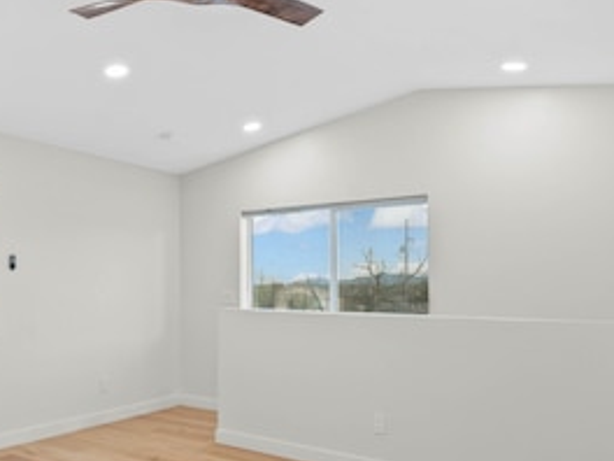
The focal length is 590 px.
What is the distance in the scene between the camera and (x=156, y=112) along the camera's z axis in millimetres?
4556

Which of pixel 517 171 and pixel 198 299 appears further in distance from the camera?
pixel 198 299

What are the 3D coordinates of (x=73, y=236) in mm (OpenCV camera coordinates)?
(-2034, 50, 4868)

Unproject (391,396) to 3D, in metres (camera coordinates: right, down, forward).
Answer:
(0.51, 1.09, 3.87)

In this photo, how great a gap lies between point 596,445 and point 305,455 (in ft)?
5.69

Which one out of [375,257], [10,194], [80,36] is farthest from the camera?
[375,257]

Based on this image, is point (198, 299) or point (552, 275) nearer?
point (552, 275)

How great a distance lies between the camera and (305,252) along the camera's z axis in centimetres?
568

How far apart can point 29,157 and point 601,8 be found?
3778 millimetres

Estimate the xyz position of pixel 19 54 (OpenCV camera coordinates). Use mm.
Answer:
(-1643, -987, 3284)

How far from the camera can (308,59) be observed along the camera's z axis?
13.4 feet

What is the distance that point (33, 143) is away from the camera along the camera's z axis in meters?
4.59

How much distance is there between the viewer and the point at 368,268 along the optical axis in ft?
17.7

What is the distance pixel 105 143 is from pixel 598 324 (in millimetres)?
3767

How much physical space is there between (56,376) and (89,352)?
1.36 feet

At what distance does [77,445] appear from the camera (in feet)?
13.6

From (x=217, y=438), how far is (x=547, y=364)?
2.39m

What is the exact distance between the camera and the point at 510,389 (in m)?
3.56

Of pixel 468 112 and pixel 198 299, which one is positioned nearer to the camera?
pixel 468 112

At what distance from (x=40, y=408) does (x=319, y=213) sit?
9.87 ft

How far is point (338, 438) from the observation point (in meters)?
4.01

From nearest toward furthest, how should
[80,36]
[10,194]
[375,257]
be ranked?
1. [80,36]
2. [10,194]
3. [375,257]

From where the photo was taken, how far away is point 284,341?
14.2ft
